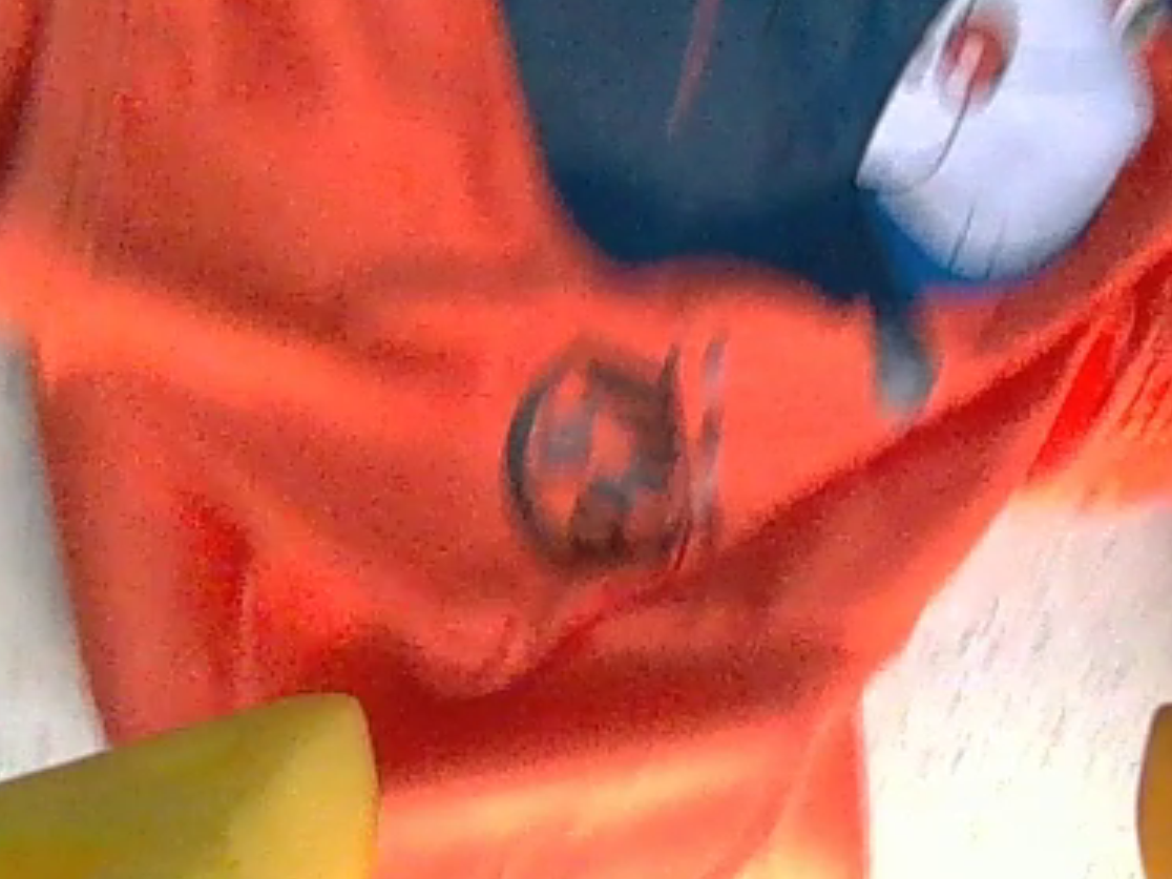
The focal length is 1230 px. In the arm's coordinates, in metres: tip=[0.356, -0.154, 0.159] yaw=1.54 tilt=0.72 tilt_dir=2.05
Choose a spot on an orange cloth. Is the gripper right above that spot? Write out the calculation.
Orange cloth: pixel (244, 190)
Going straight down, the gripper lands at: (262, 436)
Gap right in the image: about 0.000 m
Gap up in the image: about 0.039 m
Image right, in the arm's axes = (cos(yaw), sin(yaw)) = (cos(1.54), sin(1.54)) = (0.031, 1.000)
Image up, in the arm's axes = (-sin(yaw), cos(yaw)) = (-1.000, 0.031)
Move = gap right * image right + gap up * image up = 0.000 * (0.031, 1.000) + 0.039 * (-1.000, 0.031) = (-0.039, 0.001) m
Goal = tip + move = (0.356, -0.154) + (-0.039, 0.001) = (0.317, -0.153) m
Distance to move = sqrt((-0.039)^2 + 0.001^2) = 0.039 m
Lined up (within 0.02 m)? 0.039 >= 0.02, so no
